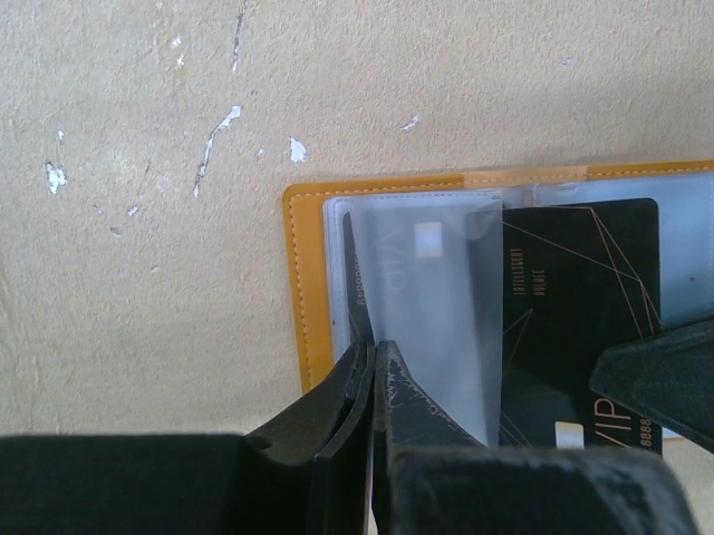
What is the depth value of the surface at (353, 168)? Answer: 6.0 inches.
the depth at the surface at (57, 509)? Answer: 1.2 inches.
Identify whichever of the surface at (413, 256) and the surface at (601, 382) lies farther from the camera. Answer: The surface at (413, 256).
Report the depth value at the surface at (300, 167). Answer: 6.0 inches.
